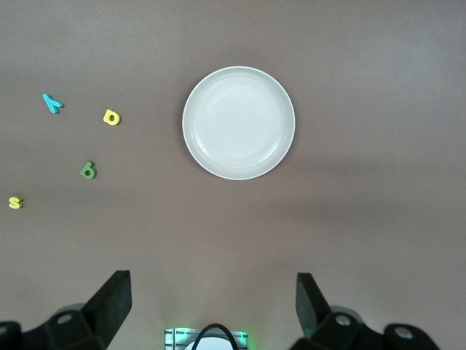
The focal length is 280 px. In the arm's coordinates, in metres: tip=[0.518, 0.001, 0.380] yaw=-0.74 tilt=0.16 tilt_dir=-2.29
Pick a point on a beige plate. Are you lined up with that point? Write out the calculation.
Beige plate: pixel (238, 122)
Spot straight below the gripper: (226, 152)
Error right in the image: about 0.024 m
Error up in the image: about 0.056 m
Image right, in the arm's axes = (cos(yaw), sin(yaw)) = (cos(-0.74), sin(-0.74)) = (0.738, -0.674)
Image up, in the arm's axes = (-sin(yaw), cos(yaw)) = (0.674, 0.738)
Move = error right * image right + error up * image up = 0.024 * (0.738, -0.674) + 0.056 * (0.674, 0.738) = (0.055, 0.025) m
Goal = tip + move = (0.518, 0.001) + (0.055, 0.025) = (0.573, 0.026) m
Length of the move = sqrt(0.055^2 + 0.025^2) = 0.060 m
Lined up (within 0.02 m)? 0.060 >= 0.02, so no
